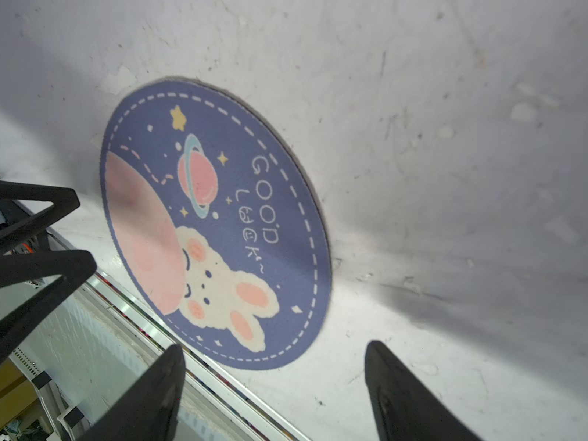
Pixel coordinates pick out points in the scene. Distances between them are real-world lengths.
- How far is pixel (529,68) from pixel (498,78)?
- Approximately 6 mm.
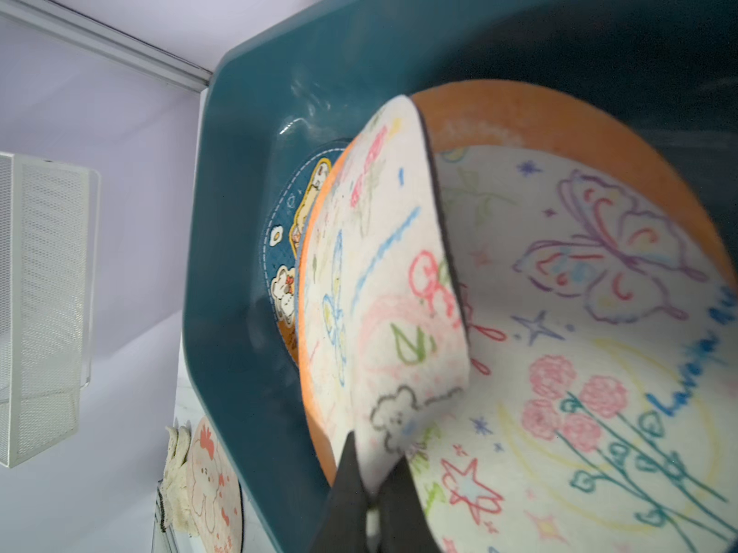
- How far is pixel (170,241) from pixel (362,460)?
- Approximately 579 mm.
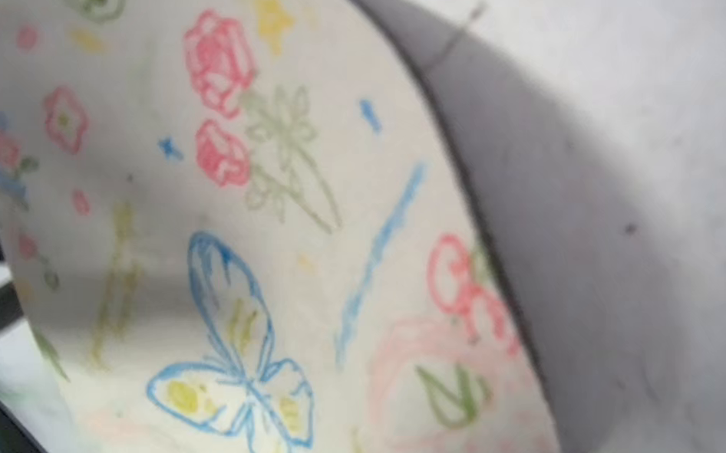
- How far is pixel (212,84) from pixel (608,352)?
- Approximately 77 mm.
